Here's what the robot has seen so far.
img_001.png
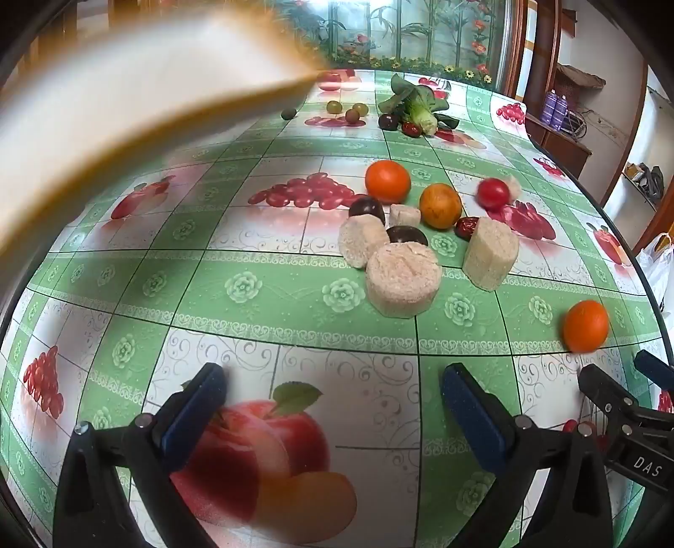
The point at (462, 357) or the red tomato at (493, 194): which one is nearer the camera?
point at (462, 357)
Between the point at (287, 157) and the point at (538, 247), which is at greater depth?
point at (287, 157)
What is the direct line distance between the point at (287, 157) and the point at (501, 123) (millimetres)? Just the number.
468
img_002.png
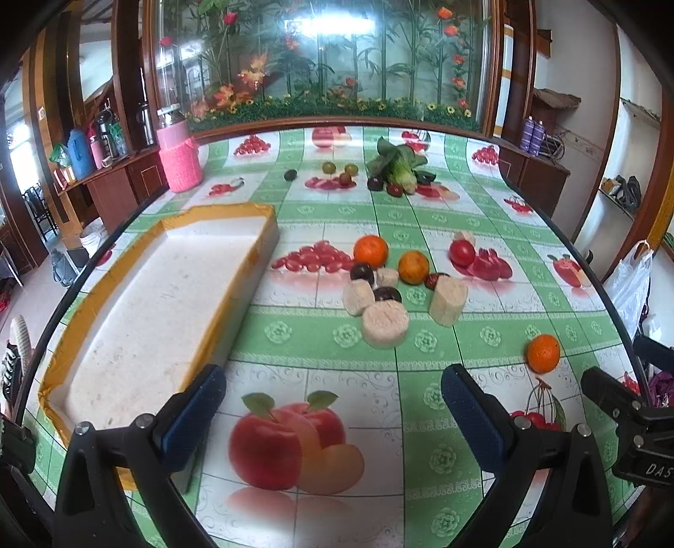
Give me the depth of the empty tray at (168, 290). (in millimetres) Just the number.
242
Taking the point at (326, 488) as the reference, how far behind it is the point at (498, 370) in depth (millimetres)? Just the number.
52
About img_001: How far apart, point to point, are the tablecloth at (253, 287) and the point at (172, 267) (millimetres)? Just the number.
66
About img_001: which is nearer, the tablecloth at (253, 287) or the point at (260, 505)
point at (260, 505)
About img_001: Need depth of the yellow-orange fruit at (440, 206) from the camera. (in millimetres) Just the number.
150
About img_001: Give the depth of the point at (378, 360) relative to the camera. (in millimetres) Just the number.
115
